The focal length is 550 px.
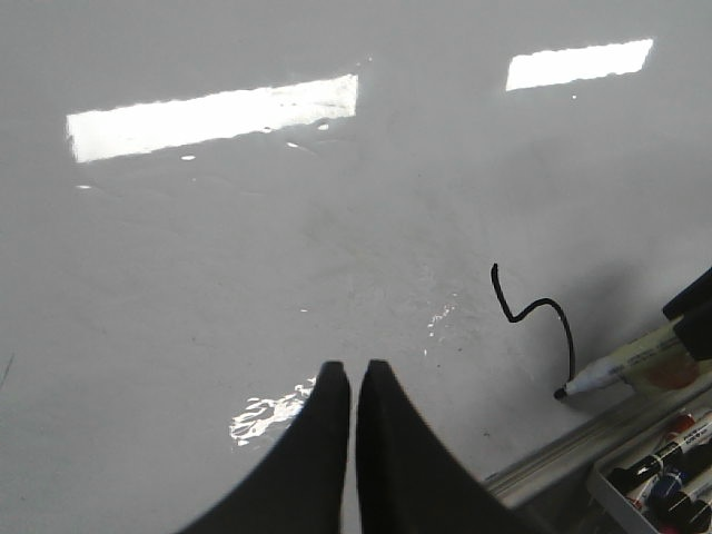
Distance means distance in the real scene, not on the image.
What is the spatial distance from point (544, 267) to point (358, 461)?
0.253 meters

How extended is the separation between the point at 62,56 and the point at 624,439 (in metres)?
0.355

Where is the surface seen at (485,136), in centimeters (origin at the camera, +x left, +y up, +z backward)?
(-7.8, 6.5, -33.1)

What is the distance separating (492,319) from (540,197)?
87 millimetres

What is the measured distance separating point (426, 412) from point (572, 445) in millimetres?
95

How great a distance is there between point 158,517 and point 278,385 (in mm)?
68

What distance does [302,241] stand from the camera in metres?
0.268

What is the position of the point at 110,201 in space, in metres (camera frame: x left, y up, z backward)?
(0.105, 0.018, -0.235)

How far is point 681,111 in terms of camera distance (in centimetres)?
41.9

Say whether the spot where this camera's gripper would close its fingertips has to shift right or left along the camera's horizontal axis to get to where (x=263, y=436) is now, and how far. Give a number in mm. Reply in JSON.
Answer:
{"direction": "left", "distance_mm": 40}

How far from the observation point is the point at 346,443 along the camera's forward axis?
85mm

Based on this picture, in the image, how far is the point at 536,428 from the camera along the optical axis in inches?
11.83

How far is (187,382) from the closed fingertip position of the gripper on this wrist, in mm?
139

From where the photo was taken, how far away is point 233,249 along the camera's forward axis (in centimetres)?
25.3

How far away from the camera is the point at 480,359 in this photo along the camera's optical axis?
295 mm

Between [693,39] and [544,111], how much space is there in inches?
7.66

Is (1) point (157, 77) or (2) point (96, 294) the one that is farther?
(1) point (157, 77)

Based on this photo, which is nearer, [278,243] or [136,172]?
[136,172]

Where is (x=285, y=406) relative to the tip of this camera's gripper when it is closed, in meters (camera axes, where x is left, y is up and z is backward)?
(0.032, -0.040, -0.131)

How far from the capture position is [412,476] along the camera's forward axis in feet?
0.237

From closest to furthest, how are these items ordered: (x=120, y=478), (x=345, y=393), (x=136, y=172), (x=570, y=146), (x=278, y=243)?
(x=345, y=393)
(x=120, y=478)
(x=136, y=172)
(x=278, y=243)
(x=570, y=146)

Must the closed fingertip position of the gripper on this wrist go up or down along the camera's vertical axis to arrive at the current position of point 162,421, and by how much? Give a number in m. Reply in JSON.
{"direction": "down", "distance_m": 0.039}

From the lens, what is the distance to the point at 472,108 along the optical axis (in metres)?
0.331

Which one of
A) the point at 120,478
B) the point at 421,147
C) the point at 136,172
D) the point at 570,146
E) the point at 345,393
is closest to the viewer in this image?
the point at 345,393

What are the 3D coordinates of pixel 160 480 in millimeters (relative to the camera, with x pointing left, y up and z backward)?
(78, -94, -221)

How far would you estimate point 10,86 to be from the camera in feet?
0.749

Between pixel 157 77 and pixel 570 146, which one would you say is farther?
pixel 570 146
